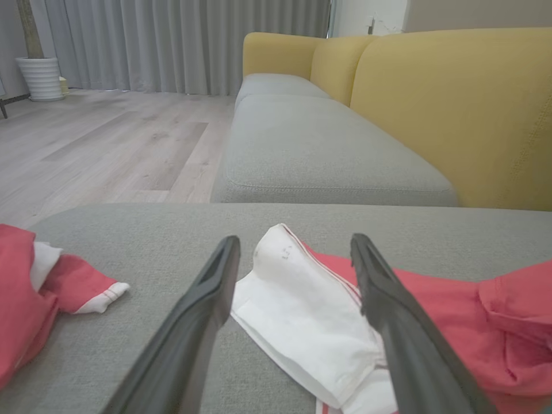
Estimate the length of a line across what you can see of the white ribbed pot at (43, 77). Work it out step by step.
True size ~ 29.3 cm
Edge pixels: (25, 81), (59, 75)
Size in pixels = sqrt((59 - 25)**2 + (81 - 75)**2) = 35 px
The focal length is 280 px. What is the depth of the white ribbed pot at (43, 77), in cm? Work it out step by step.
Depth = focal length * true size / size in pixels = 280 * 29.3 / 35 = 234.4 cm
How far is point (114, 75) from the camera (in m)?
3.202
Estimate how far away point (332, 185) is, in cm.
58.7
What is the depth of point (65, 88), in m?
2.803
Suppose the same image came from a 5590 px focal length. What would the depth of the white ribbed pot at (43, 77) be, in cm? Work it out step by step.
Depth = focal length * true size / size in pixels = 5590 * 29.3 / 35 = 4679.6 cm
